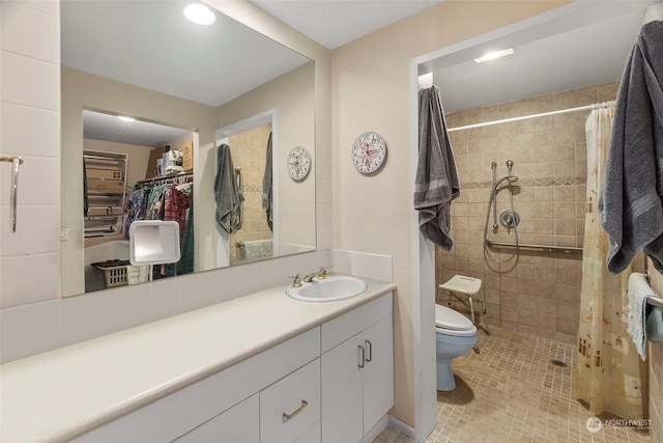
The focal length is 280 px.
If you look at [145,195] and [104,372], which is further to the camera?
[145,195]

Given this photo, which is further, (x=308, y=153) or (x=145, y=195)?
(x=308, y=153)

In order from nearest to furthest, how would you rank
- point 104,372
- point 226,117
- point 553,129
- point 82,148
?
point 104,372 → point 82,148 → point 226,117 → point 553,129

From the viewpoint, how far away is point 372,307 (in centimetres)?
147

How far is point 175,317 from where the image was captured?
1.19m

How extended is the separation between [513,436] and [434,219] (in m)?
1.29

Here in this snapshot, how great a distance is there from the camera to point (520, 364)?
226 centimetres

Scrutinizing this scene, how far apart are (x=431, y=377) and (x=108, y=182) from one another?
6.03 feet

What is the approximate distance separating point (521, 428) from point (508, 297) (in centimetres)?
148

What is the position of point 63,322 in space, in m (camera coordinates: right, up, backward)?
(-0.90, -0.34, -0.95)

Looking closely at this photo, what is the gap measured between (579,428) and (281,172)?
2282 millimetres

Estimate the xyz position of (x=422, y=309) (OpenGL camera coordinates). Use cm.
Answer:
(50, -48, -156)

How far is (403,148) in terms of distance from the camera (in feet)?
5.23

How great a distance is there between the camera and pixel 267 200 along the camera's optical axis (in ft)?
5.57

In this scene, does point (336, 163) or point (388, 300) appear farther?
point (336, 163)

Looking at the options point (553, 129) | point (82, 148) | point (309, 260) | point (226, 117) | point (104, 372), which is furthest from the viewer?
point (553, 129)

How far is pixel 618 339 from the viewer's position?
1.75 metres

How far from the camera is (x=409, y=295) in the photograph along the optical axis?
159 cm

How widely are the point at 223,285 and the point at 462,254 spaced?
2.64m

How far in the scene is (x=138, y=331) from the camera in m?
1.06

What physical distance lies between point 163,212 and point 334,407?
1.12 meters

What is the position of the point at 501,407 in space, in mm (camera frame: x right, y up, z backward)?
(1076, -1170, -1793)

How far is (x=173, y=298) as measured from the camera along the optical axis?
1.21 meters
